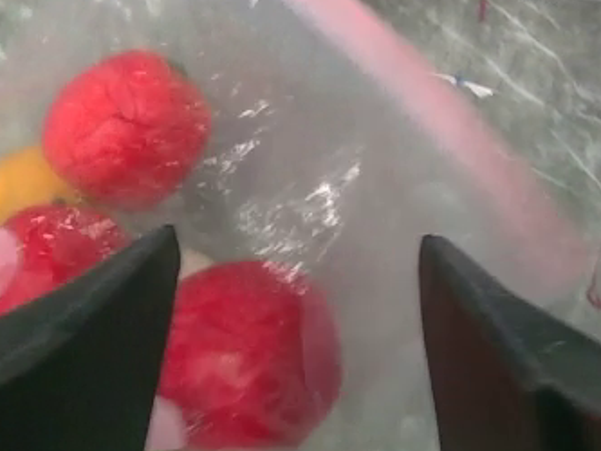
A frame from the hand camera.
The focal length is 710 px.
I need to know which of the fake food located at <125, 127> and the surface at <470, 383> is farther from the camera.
the fake food located at <125, 127>

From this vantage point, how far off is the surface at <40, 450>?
0.084 metres

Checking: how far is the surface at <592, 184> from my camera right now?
0.370 metres

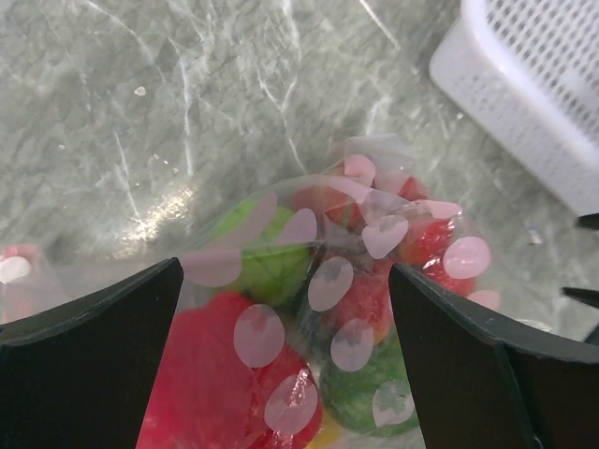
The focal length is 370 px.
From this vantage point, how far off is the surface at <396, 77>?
0.298 metres

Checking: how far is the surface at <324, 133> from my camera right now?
0.286 metres

